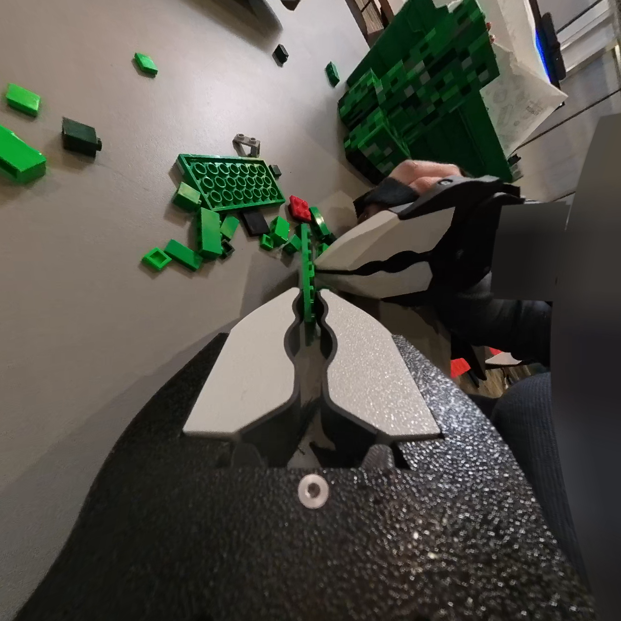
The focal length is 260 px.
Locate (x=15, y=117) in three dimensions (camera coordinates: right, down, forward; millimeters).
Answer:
(-107, -70, 95)

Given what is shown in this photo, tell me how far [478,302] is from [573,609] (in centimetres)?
34.9

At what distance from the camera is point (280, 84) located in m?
0.242

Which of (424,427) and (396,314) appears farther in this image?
(396,314)

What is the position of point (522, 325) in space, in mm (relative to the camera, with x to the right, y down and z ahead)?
(281, 20, 346)

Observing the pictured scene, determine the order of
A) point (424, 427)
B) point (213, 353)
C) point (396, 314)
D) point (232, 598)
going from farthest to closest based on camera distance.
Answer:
point (396, 314) > point (213, 353) > point (424, 427) > point (232, 598)

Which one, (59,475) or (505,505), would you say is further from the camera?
(59,475)

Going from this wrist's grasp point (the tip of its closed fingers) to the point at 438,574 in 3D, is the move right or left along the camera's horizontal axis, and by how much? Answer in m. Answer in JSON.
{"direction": "right", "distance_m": 0.019}

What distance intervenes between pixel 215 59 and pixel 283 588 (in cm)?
27.1

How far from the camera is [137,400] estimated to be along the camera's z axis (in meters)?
0.095

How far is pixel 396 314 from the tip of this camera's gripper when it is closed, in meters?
0.155

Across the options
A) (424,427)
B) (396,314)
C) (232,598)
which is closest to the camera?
(232,598)

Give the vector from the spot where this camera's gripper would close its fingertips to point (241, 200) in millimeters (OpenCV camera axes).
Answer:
(-41, -56, 9)

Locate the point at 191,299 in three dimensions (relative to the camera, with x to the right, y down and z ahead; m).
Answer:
(-0.055, -0.005, 0.121)

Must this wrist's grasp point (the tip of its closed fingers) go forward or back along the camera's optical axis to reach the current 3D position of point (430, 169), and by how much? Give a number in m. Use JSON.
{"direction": "forward", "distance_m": 0.056}

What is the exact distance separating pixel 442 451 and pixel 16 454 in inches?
4.45

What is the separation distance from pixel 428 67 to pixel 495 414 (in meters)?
0.380

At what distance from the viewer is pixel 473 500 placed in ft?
0.168

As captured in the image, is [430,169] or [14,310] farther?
[430,169]

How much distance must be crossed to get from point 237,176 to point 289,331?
4.46 inches

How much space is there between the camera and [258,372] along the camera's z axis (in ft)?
0.262

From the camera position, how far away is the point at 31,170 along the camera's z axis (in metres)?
0.089

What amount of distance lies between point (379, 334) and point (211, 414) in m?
0.061

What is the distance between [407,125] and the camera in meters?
0.297

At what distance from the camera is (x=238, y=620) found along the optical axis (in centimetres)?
3.6

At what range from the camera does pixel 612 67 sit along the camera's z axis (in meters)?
3.839

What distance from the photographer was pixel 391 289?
7.20 inches
